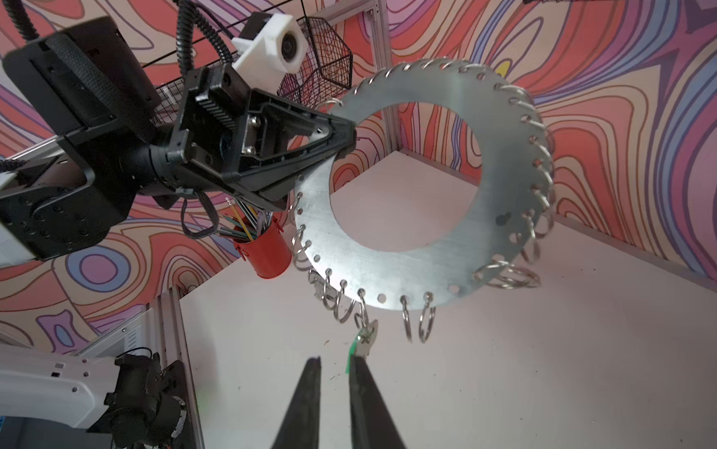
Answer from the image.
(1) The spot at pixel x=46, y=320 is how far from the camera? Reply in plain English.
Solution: Roughly 52.5 centimeters from the viewpoint.
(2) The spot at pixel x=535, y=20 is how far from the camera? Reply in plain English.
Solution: Roughly 46.3 centimeters from the viewpoint.
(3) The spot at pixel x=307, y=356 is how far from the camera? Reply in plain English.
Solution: Roughly 48.4 centimeters from the viewpoint.
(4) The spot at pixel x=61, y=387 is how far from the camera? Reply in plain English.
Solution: Roughly 29.8 centimeters from the viewpoint.
